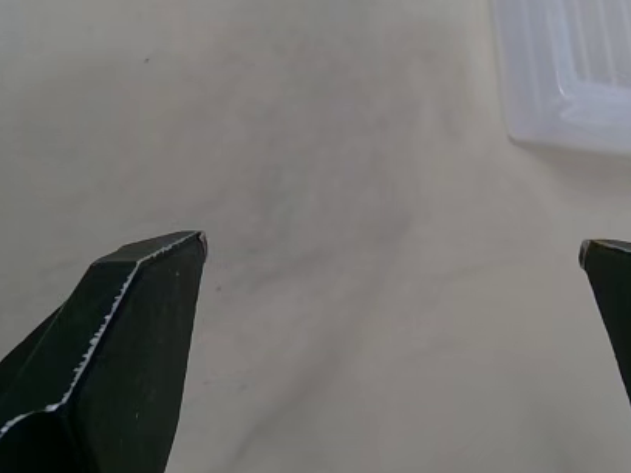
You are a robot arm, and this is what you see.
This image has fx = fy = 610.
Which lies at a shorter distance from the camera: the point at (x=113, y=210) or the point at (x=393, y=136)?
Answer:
the point at (x=113, y=210)
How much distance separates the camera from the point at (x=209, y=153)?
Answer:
~19.2 cm
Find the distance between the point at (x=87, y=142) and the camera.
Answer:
~18.1 cm
